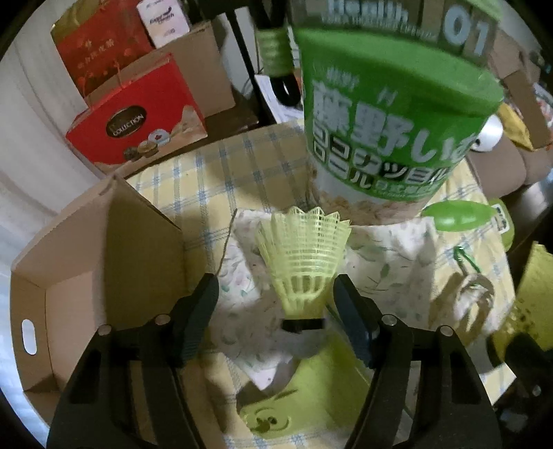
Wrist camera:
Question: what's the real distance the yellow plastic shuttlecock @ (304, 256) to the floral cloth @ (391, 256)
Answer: approximately 6.0 centimetres

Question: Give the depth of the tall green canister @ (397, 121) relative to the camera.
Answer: approximately 5.5 centimetres

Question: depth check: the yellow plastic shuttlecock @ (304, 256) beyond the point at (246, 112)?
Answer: no

